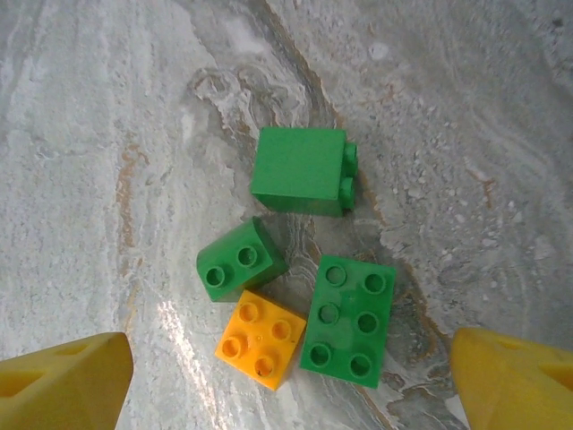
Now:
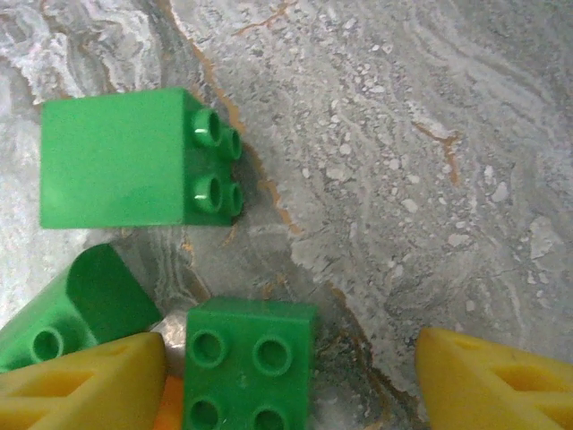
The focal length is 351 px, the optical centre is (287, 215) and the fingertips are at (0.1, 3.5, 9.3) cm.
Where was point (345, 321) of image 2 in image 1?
[411, 284]
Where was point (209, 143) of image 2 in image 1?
[352, 161]
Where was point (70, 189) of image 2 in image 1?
[271, 173]
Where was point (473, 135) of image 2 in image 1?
[503, 181]
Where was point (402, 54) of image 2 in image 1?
[463, 129]
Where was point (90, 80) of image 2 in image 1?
[262, 118]
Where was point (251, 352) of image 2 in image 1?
[361, 279]
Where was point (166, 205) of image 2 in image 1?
[327, 189]
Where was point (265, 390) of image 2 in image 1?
[366, 303]
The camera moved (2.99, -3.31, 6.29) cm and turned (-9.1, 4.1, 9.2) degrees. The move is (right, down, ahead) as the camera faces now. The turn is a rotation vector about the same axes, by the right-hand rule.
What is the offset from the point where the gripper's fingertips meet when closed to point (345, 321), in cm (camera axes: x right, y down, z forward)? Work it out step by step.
Match in image 1: (411, 284)
Lens distortion: small
Corrected for the turn = (411, 284) rotated by (9.1, -4.1, -9.2) degrees = (387, 209)
Parallax in y = 209 - 321 = -112 px
Pixels from centre = 209 - 215 = -6 px
Depth = (focal length * move down - pixels from centre * move ahead) / parallax = (351 * (-3.31) - (-6) * 6.29) / (-112) = (-1161.81 - (-37.74)) / (-112) = -1124.07 / (-112) = 10.0 cm
Right of the camera = (x - centre x) * depth / focal length = (345 - 287) * 10.0 / 351 = 1.7 cm
Down from the camera = (y - centre y) * depth / focal length = (321 - 215) * 10.0 / 351 = 3.0 cm
From the fingertips = (right, down, depth) - fingertips = (1.7, 3.0, 10.0) - (0.1, 3.5, 9.3) = (1.6, -0.5, 0.7) cm
Between the fingers? maybe
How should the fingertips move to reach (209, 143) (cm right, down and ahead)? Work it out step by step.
Match in image 1: (352, 161)
Lens distortion: small
Corrected for the turn = (352, 161) rotated by (9.1, -4.1, -9.2) degrees = (314, 95)
Parallax in x = 314 - 209 = 105 px
Pixels from centre = 314 - 287 = 27 px
Depth = (focal length * move right - pixels from centre * move ahead) / parallax = (351 * 2.99 - 27 * 6.29) / 105 = (1049.49 - 169.83) / 105 = 879.66 / 105 = 8.4 cm
Right of the camera = (x - centre x) * depth / focal length = (209 - 287) * 8.4 / 351 = -1.9 cm
Down from the camera = (y - centre y) * depth / focal length = (143 - 215) * 8.4 / 351 = -1.7 cm
From the fingertips = (right, down, depth) - fingertips = (-1.9, -1.7, 8.4) - (0.1, 3.5, 9.3) = (-2.0, -5.2, -0.9) cm
Between the fingers? no
